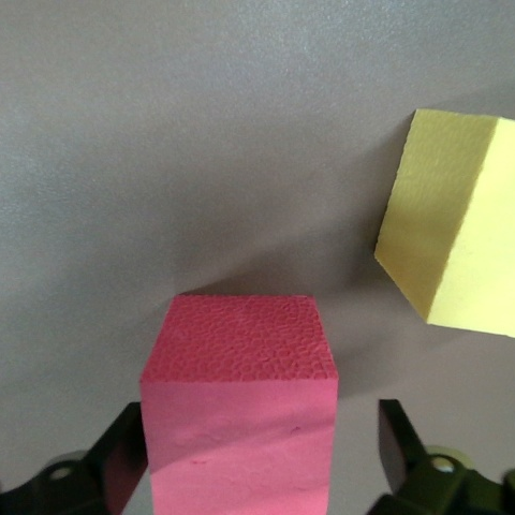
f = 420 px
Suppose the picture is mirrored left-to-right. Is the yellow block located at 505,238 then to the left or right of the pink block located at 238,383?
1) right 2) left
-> 2
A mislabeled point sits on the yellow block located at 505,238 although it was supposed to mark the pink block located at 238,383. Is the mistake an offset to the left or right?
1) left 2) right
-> 2
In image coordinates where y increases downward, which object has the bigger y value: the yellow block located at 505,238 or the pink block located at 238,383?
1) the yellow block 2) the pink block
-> 2
